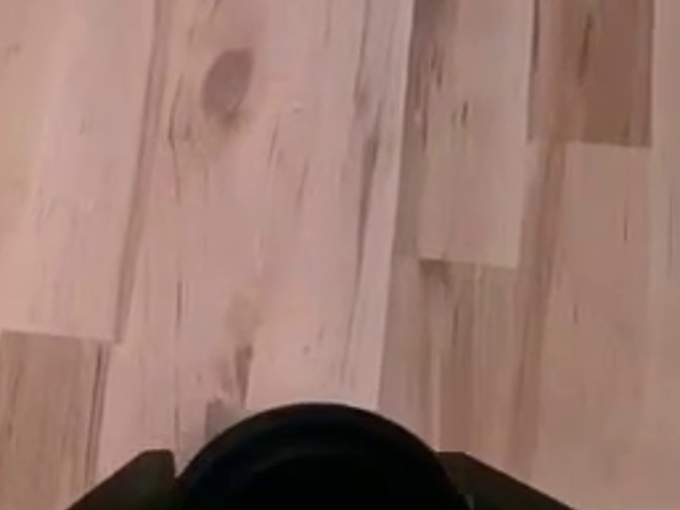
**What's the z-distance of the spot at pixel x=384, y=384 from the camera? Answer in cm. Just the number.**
29.7

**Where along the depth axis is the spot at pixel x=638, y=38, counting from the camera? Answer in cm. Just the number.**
34.5

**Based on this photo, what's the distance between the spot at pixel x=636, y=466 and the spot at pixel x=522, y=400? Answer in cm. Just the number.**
4.3

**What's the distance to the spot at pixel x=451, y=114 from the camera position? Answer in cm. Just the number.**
33.1

